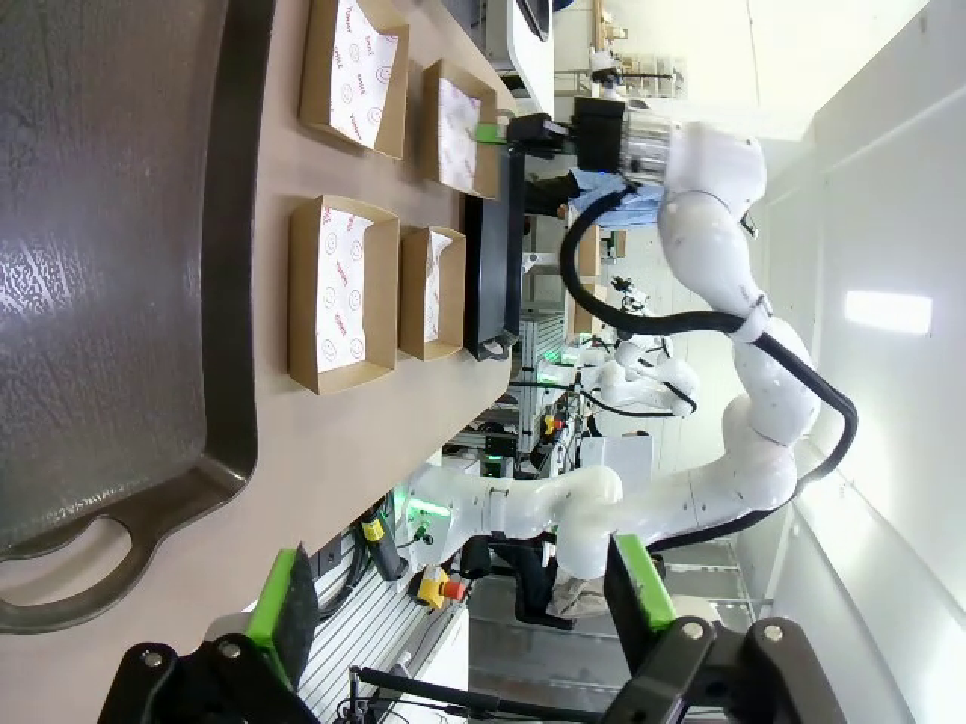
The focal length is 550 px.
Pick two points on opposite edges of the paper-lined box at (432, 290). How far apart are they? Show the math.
Real size ≈ 15.7 cm
Opposite edges: (430, 359), (434, 227)
Size in pixels = sqrt((434 - 430)^2 + (359 - 227)^2) = 132 px
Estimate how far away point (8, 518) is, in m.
0.171
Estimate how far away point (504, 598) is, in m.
3.974
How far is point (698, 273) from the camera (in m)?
0.554
